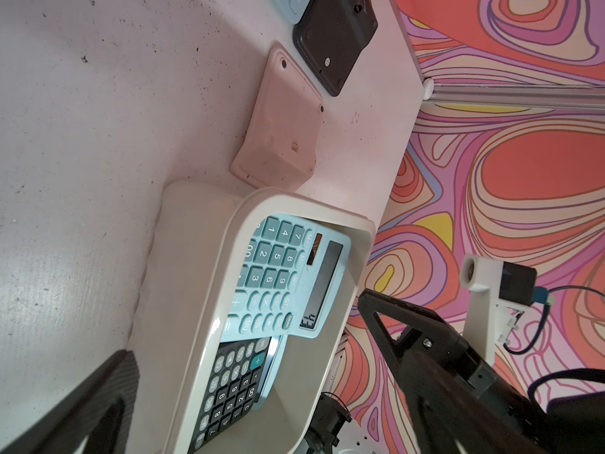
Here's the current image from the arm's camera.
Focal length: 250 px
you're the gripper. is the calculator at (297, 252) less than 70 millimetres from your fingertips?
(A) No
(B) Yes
A
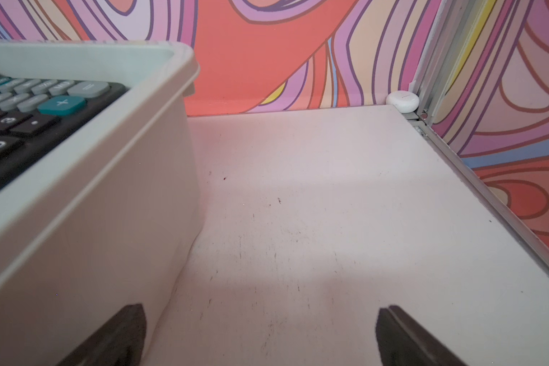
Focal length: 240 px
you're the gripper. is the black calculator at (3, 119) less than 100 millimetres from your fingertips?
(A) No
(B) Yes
A
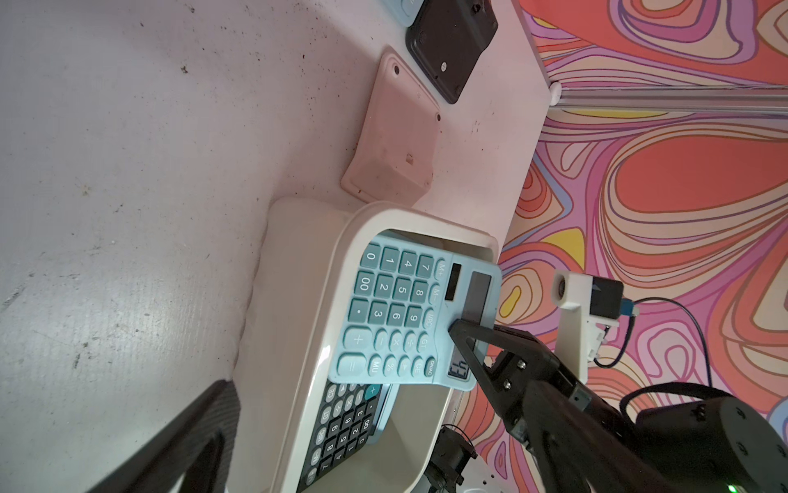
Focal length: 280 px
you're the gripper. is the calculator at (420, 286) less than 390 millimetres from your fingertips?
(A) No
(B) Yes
B
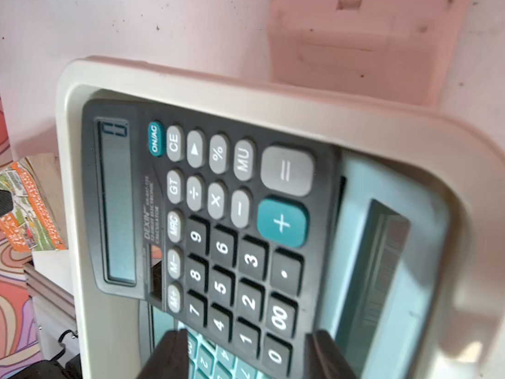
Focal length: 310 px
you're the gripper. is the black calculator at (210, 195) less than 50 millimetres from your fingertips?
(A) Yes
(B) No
B
